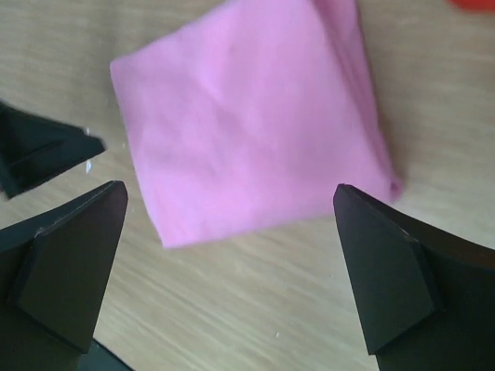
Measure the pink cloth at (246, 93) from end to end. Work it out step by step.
Actual size ≈ 19.5 cm
Endpoints: (224, 3), (279, 223)
Size in the image = sqrt((279 - 224)^2 + (223 - 3)^2) = 227 px
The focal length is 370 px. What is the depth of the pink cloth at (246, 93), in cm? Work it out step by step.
Distance = focal length * actual size / size in the image = 370 * 19.5 / 227 = 31.8 cm
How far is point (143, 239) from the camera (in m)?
0.42
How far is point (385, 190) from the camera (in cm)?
23.6
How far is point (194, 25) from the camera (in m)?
0.34
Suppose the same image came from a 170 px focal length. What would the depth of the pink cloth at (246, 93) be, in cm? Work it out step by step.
Distance = focal length * actual size / size in the image = 170 * 19.5 / 227 = 14.6 cm
